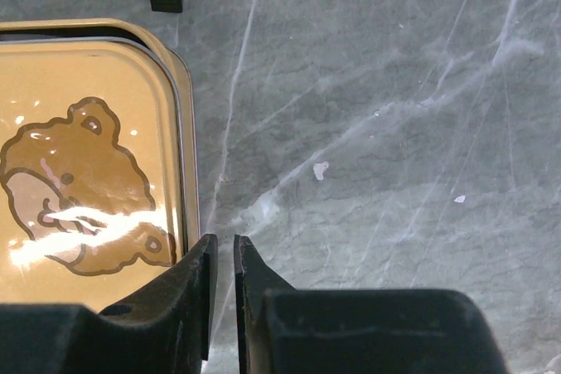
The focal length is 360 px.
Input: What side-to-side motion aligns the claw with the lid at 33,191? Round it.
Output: 6 cm to the left
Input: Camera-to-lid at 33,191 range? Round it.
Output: approximately 12 cm
